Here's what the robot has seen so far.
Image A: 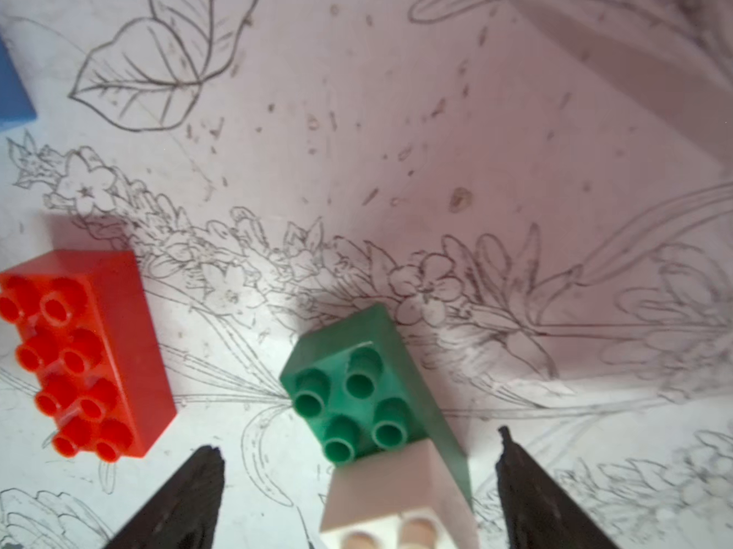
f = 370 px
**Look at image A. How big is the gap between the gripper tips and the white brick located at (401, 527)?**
roughly 1.5 cm

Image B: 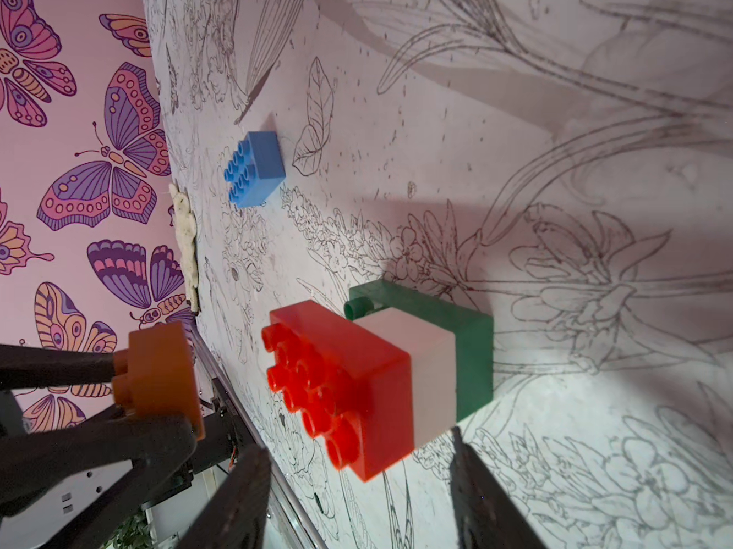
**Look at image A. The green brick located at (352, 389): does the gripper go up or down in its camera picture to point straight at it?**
up

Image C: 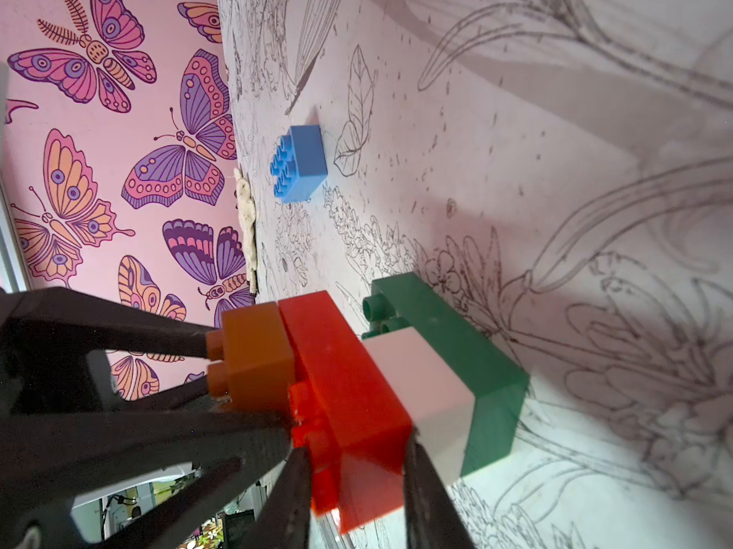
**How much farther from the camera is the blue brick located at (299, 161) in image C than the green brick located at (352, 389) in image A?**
13.4 cm

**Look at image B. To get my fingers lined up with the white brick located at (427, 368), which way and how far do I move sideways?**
right: 2.1 cm

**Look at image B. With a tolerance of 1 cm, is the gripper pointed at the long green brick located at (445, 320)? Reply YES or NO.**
NO

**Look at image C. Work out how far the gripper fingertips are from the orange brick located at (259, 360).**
roughly 3.9 cm

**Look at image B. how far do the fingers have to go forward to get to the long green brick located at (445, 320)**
roughly 4.4 cm

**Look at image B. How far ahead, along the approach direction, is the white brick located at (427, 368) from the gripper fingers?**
roughly 2.4 cm

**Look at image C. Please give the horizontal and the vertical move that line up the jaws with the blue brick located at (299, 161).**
left: 3.7 cm; up: 3.5 cm

